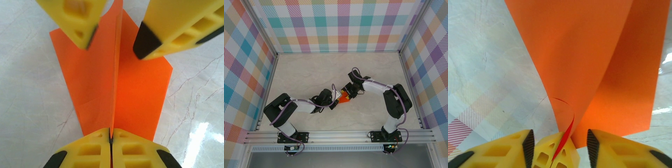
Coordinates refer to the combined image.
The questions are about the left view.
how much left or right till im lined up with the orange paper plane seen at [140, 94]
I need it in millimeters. 27 to the right
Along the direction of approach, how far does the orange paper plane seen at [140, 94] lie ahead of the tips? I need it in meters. 0.041
